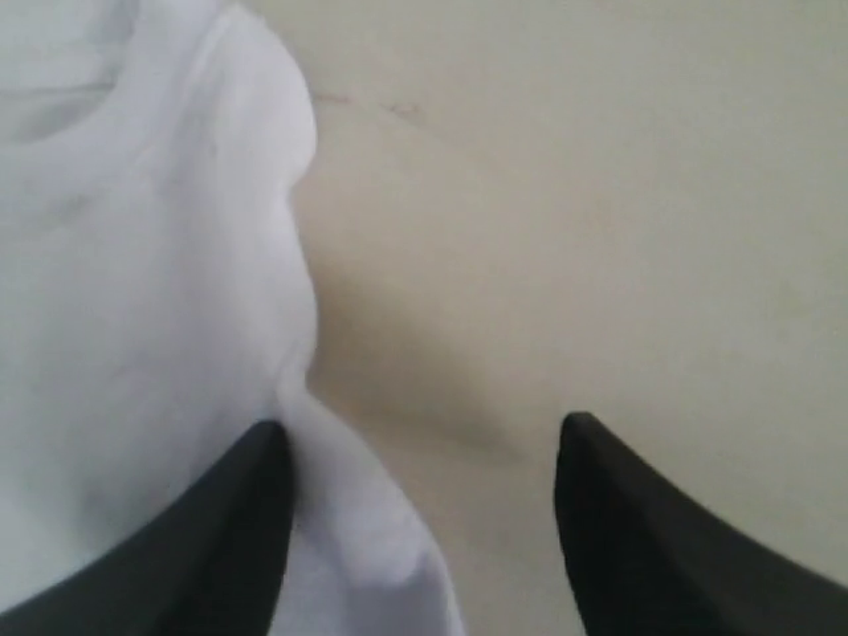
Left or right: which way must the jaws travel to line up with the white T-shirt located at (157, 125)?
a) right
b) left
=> b)
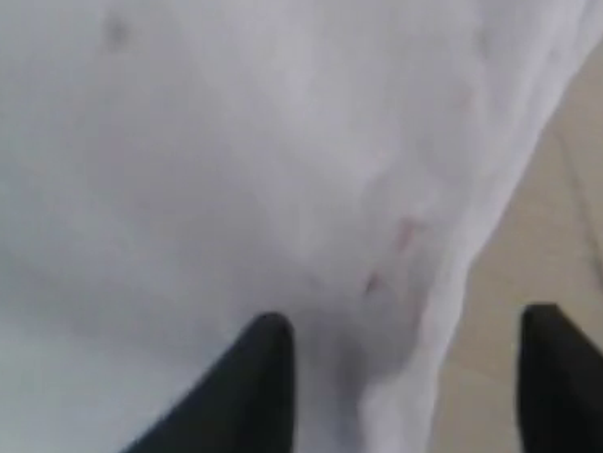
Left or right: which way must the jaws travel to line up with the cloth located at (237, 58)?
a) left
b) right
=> a)
